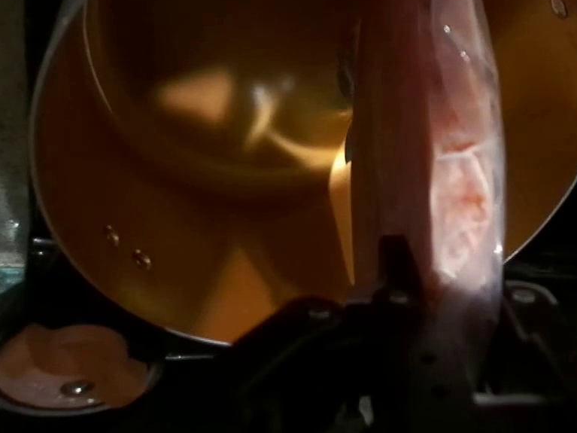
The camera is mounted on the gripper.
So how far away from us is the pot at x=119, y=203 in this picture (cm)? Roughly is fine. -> 28cm
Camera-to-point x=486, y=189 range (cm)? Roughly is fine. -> 13cm
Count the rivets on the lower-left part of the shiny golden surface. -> There are two rivets there.
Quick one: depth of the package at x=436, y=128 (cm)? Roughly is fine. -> 13cm
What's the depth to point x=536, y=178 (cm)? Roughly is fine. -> 27cm
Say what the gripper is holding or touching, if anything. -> The gripper appears to be holding a pinkish package wrapped in clear plastic.
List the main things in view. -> Golden pot, pinkish plastic-wrapped package, black gripper
